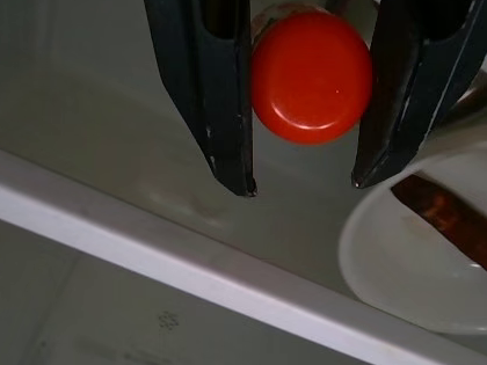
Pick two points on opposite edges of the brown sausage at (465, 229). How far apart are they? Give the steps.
Actual span: about 2.4 cm
Edges: (455, 245), (479, 211)
Span in pixels = sqrt((479 - 455)^2 + (245 - 211)^2) = 42 px
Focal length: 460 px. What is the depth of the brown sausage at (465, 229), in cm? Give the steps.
Depth = focal length * actual span / span in pixels = 460 * 2.4 / 42 = 26.3 cm
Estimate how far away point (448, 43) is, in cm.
6.5
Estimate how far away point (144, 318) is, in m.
0.337
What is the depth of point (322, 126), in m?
0.084
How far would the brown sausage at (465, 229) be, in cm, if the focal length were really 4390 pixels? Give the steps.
Depth = focal length * actual span / span in pixels = 4390 * 2.4 / 42 = 250.9 cm
